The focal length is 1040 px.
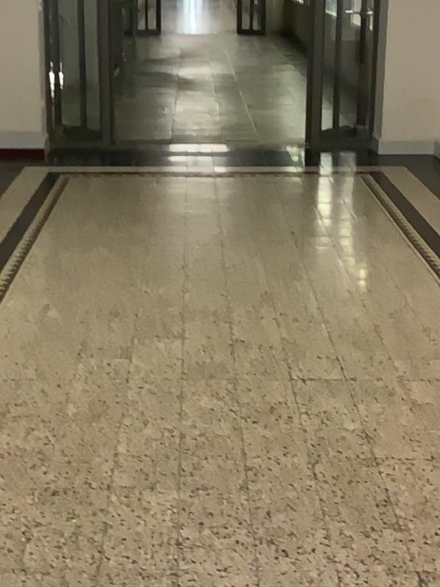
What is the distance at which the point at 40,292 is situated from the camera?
15.5 feet

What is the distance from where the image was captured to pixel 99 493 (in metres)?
3.05

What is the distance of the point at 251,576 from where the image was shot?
268cm

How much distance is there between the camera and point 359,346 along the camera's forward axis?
4151 mm

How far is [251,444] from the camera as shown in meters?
3.37

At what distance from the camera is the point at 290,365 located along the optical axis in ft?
13.0
